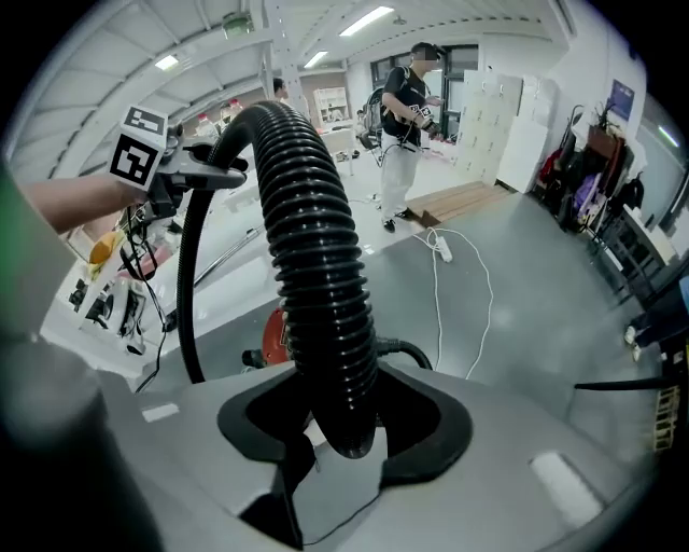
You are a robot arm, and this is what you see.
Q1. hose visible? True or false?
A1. true

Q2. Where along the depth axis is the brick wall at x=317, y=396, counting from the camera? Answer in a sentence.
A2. I can't find the brick wall in this picture.

